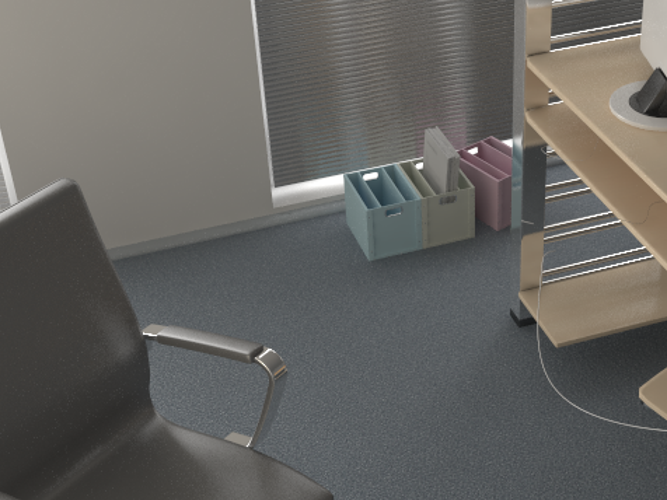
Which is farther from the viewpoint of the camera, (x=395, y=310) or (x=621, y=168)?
(x=395, y=310)

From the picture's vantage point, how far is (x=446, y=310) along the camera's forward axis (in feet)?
12.4

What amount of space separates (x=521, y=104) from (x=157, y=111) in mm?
1231

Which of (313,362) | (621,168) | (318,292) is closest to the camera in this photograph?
(621,168)

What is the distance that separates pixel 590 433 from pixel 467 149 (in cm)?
127

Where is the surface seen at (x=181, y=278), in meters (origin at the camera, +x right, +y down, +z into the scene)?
(-0.48, 0.09, 4.02)

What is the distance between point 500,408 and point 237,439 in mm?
1023

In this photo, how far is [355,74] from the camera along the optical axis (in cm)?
413

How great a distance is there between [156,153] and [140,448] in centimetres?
155

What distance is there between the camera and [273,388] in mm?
2411

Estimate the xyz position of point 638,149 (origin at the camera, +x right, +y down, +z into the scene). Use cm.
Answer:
(68, -23, 275)

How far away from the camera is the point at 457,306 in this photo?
12.4ft

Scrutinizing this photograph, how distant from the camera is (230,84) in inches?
155

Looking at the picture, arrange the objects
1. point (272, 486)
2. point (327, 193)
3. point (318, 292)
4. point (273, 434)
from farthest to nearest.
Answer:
point (327, 193) → point (318, 292) → point (273, 434) → point (272, 486)

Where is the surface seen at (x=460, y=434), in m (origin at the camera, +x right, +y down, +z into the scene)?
(0.34, 0.50, 3.32)

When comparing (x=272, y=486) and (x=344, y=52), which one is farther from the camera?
(x=344, y=52)

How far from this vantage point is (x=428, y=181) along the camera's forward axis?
13.6 feet

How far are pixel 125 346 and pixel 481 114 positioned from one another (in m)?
2.14

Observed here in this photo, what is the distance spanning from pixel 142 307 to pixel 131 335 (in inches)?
52.7

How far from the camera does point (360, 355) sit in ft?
11.9

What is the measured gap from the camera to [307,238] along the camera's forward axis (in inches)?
164

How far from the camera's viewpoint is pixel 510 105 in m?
4.38

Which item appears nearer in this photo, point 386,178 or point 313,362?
point 313,362
